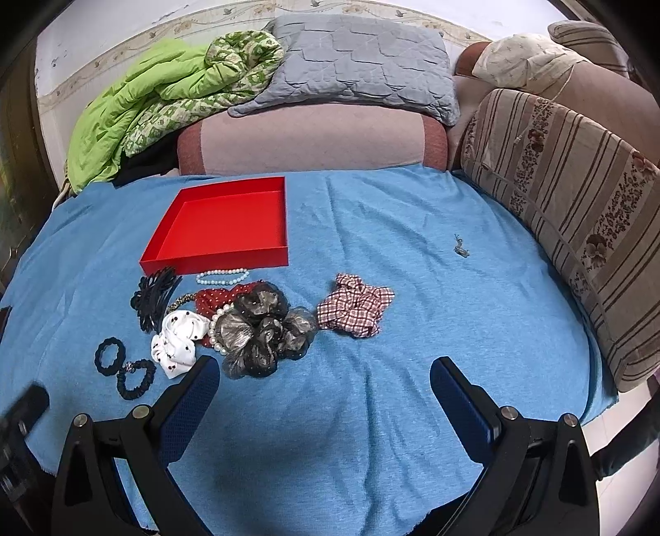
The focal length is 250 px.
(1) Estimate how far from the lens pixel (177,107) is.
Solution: It's about 48.0 cm away.
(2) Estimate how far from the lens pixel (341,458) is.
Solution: It's about 19.0 cm away.
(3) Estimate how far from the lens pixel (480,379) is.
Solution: It's about 23.8 cm away.
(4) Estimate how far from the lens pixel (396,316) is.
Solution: It's about 30.4 cm away.
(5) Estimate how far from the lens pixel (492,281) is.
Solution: It's about 34.7 cm away.
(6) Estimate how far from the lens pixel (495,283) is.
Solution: It's about 34.5 cm away.
